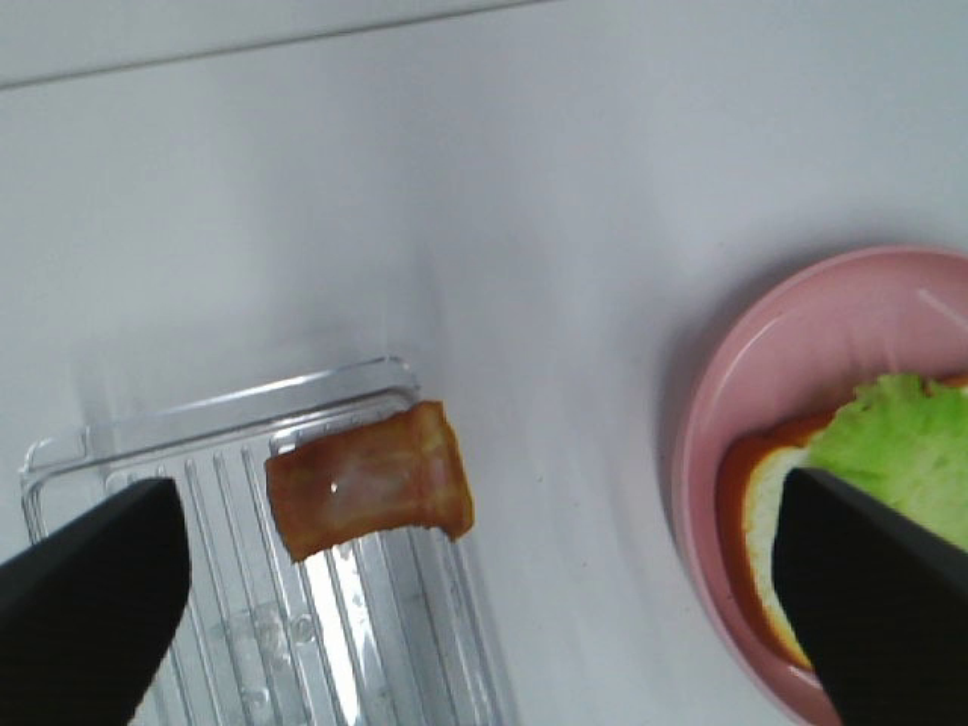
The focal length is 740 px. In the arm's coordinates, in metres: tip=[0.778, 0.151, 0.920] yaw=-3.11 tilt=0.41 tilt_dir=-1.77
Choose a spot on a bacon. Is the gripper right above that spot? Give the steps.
Bacon: at (390, 472)
Going straight down, the gripper lands at: (435, 442)
Gap right in the image ≈ -0.013 m
Gap up in the image ≈ -0.020 m
Image right, in the arm's axes = (cos(yaw), sin(yaw)) = (cos(-3.11), sin(-3.11)) = (-1.000, -0.032)
Image up, in the arm's axes = (-sin(yaw), cos(yaw)) = (0.032, -1.000)
Move = gap right · image right + gap up · image up = -0.013 · (-1.000, -0.032) + (-0.020) · (0.032, -1.000) = (0.012, 0.020) m
Goal = tip + move = (0.778, 0.151) + (0.012, 0.020) = (0.790, 0.171) m
Distance to move = √(0.012² + 0.020²) = 0.023 m
Lined up (within 0.02 m)? 0.023 ≥ 0.02, so no
